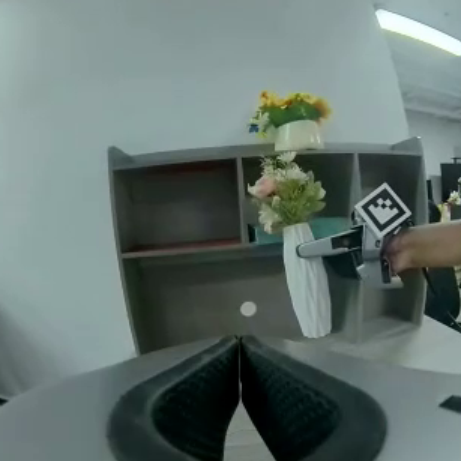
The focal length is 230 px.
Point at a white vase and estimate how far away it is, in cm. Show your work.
Location: (308, 286)
Edge pixels: (287, 284), (325, 277)
Span in pixels = √((325 − 287)² + (284 − 277)²) = 39 px
Real span ≈ 6.8 cm
Depth = focal length × real span / span in pixels = 230 × 6.8 / 39 = 40.1 cm
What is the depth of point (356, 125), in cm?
68.9
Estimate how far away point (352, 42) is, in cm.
69.6
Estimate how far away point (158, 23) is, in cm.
62.7
